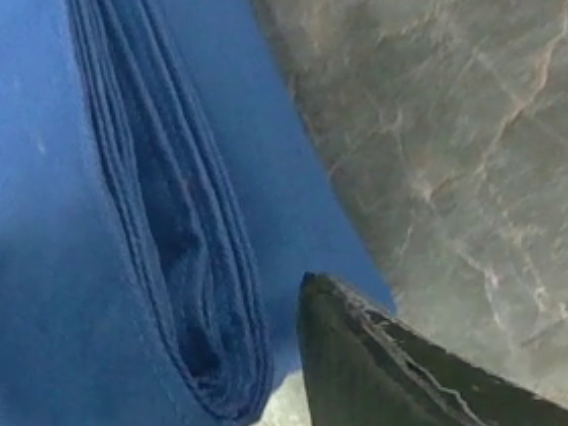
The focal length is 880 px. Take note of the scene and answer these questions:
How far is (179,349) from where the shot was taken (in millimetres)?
149

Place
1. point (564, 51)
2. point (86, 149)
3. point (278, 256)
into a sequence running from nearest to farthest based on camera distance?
point (86, 149)
point (278, 256)
point (564, 51)

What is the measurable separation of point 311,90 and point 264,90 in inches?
1.16

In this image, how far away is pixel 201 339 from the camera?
0.147 meters

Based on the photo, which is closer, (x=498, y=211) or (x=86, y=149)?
(x=86, y=149)

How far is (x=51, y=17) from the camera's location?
142 millimetres

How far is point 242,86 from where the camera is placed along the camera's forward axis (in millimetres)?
162

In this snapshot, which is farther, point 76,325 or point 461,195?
point 461,195

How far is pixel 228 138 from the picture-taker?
0.517ft

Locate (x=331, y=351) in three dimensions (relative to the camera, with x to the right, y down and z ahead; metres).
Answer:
(0.006, 0.020, 0.130)

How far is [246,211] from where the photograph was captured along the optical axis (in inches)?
6.15

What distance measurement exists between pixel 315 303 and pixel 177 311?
0.024 m

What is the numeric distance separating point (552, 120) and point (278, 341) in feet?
0.233

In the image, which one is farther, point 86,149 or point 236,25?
point 236,25

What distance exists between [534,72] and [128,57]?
3.28 inches

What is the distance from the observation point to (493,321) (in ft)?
0.615

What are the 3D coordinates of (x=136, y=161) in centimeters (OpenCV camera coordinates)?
(-2.5, -0.9, 14.6)

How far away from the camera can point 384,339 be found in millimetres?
115

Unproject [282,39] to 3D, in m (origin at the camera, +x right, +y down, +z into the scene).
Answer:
(-0.001, -0.038, 0.194)

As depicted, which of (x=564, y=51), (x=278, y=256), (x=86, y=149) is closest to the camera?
(x=86, y=149)

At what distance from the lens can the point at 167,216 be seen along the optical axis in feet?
0.491

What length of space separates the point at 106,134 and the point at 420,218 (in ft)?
0.252

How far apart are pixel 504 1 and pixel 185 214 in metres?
0.081
